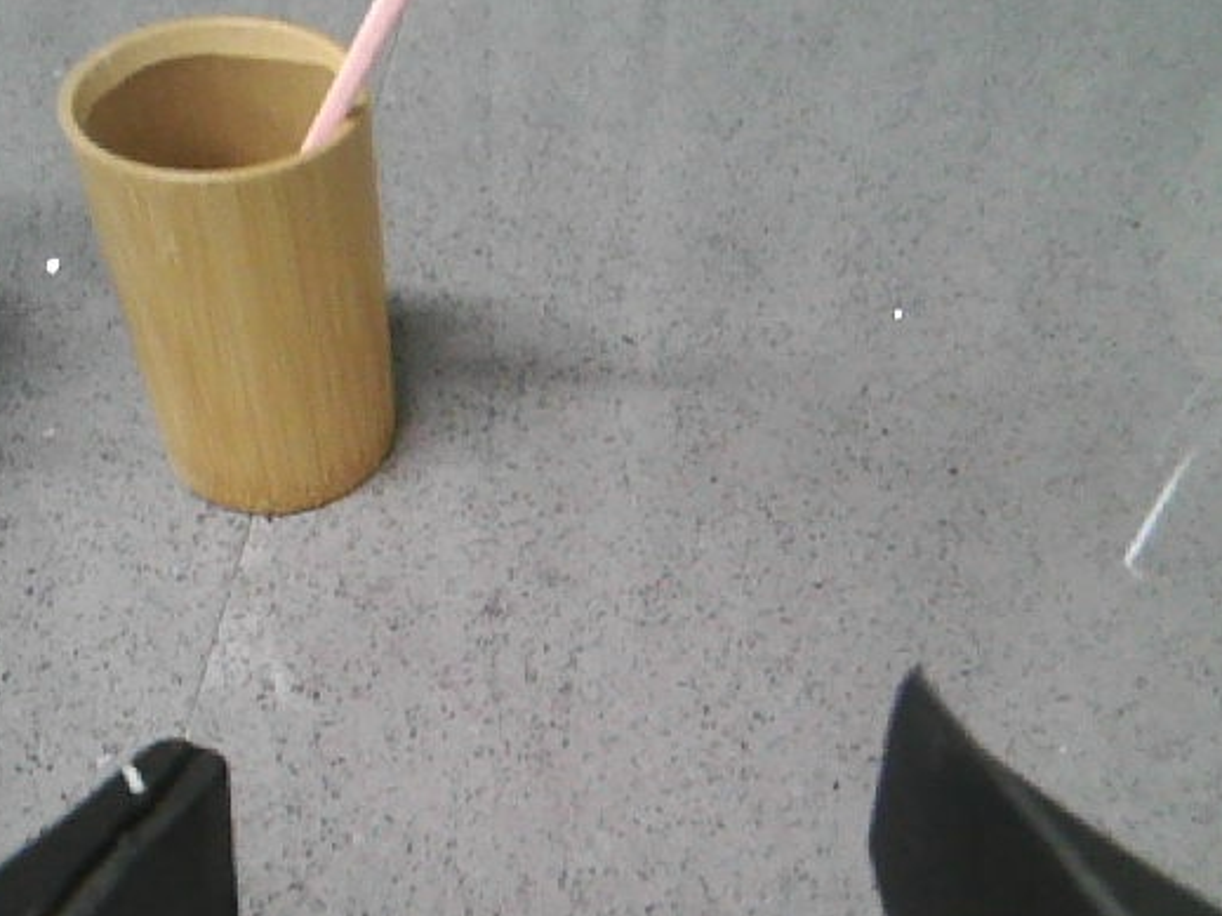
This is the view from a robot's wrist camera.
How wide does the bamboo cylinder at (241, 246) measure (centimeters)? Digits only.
7.8
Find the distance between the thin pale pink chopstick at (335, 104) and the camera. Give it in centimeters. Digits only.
30.4
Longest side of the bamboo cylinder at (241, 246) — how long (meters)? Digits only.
0.151
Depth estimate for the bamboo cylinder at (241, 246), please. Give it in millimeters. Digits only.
305
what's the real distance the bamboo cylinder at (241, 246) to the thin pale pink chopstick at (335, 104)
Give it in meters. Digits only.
0.044
